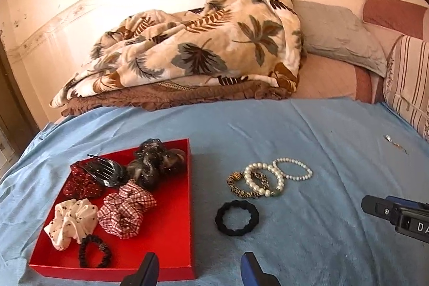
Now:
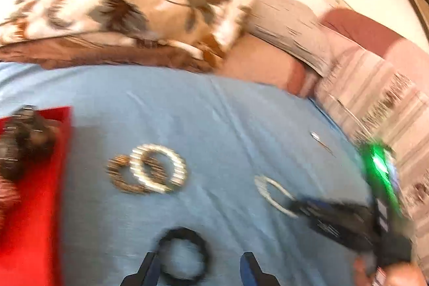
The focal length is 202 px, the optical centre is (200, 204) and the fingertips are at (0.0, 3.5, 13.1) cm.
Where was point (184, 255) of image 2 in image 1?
[288, 239]
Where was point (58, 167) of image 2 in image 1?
[188, 181]
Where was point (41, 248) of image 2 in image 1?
[178, 235]
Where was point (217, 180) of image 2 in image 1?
[308, 185]
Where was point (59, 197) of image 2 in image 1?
[191, 201]
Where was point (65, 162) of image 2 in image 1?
[191, 178]
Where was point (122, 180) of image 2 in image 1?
[239, 189]
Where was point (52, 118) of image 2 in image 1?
[174, 148]
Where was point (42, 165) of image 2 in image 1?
[173, 180]
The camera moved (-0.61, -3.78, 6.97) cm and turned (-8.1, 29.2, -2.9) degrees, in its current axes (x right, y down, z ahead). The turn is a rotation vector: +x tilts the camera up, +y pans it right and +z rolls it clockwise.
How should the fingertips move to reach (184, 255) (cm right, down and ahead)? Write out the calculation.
In image 1: (288, 239)
Lens distortion: small
Corrected for the turn = (288, 239) rotated by (8.1, -29.2, 2.9) degrees = (178, 209)
Disparity in y = 209 − 255 = -46 px
Pixels from centre = 209 − 204 = 5 px
Depth = (focal length × move down − pixels from centre × move ahead) ÷ disparity = (202 × (-3.78) − 5 × 6.97) ÷ (-46) = (-763.56 − 34.85) ÷ (-46) = -798.41 ÷ (-46) = 17.4 cm
Right of the camera = (x − centre x) × depth ÷ focal length = (184 − 200) × 17.4 ÷ 202 = -1.4 cm
Down from the camera = (y − centre y) × depth ÷ focal length = (255 − 204) × 17.4 ÷ 202 = 4.4 cm
From the fingertips = (right, down, depth) − fingertips = (-1.4, 4.4, 17.4) − (0.0, 3.5, 13.1) = (-1.4, 0.9, 4.3) cm
Would closing now pinch that exact spot? no
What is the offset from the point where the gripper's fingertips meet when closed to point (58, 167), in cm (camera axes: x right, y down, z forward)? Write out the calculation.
In image 1: (188, 181)
Lens distortion: too large to triangulate
Estimated depth ≈ 15.5 cm
Right of the camera ≈ -13.5 cm
Down from the camera ≈ -3.5 cm
From the fingertips = (right, down, depth) − fingertips = (-13.5, -3.5, 15.5) − (0.0, 3.5, 13.1) = (-13.5, -7.0, 2.4) cm
Would closing now pinch that exact spot? no
